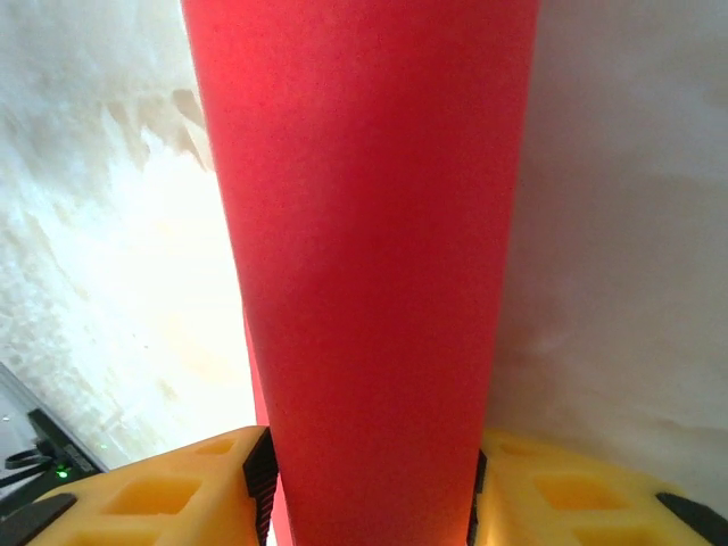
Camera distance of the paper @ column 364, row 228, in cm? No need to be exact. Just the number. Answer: 5
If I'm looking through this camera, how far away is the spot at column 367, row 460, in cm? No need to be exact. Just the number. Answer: 7
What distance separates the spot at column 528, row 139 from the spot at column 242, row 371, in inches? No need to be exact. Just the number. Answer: 5
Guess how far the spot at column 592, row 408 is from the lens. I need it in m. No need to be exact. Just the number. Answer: 0.08
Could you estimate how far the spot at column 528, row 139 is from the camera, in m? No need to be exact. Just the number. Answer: 0.07
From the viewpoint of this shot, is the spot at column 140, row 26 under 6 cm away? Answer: no
